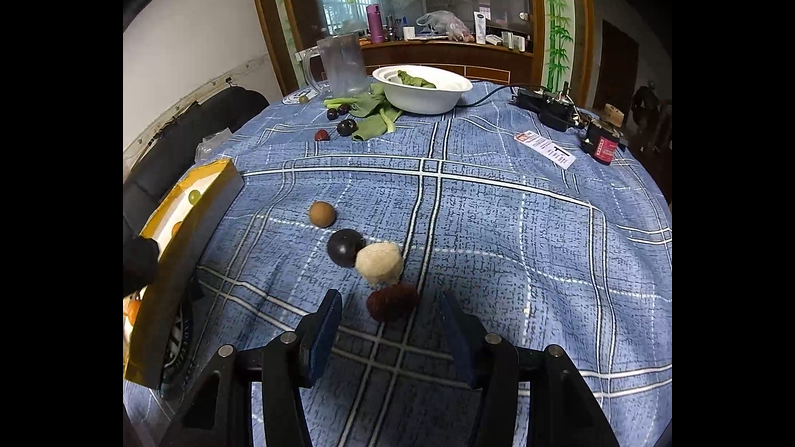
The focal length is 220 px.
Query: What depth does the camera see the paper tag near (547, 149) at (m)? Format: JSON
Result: {"answer_m": 0.238}
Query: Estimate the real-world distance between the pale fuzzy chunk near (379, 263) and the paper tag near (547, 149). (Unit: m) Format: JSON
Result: {"answer_m": 0.267}
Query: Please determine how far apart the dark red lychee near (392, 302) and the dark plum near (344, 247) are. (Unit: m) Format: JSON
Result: {"answer_m": 0.052}
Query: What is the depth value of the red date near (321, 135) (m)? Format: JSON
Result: {"answer_m": 0.277}
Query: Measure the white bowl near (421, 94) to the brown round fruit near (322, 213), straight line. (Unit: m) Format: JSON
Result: {"answer_m": 0.207}
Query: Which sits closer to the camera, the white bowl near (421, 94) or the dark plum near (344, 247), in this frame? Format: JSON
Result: {"answer": "dark plum"}
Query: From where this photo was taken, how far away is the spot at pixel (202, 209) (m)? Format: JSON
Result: {"answer_m": 0.174}
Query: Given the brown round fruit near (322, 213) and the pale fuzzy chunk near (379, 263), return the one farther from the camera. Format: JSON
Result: {"answer": "brown round fruit"}
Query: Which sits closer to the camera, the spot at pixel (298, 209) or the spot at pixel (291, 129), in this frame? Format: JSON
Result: {"answer": "spot at pixel (298, 209)"}
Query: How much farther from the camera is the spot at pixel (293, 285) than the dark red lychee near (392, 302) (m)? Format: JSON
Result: {"answer_m": 0.030}
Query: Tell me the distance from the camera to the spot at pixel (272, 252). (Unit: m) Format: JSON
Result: {"answer_m": 0.168}
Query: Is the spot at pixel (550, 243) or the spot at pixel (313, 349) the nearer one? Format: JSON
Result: {"answer": "spot at pixel (313, 349)"}
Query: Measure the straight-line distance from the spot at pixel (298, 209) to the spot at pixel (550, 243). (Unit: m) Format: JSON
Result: {"answer_m": 0.225}
